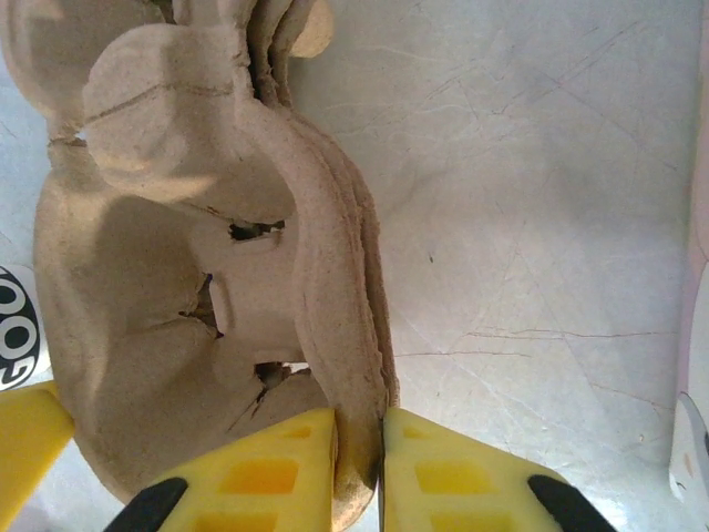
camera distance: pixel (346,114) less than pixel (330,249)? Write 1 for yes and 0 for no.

0

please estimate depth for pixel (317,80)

Approx. 15.4 centimeters

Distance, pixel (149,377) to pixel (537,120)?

Approx. 14.0 centimeters

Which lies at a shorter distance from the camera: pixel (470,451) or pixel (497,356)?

Pixel (470,451)

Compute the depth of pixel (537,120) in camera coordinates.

Approx. 13.1 centimeters

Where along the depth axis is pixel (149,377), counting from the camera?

Approx. 13.0 centimeters

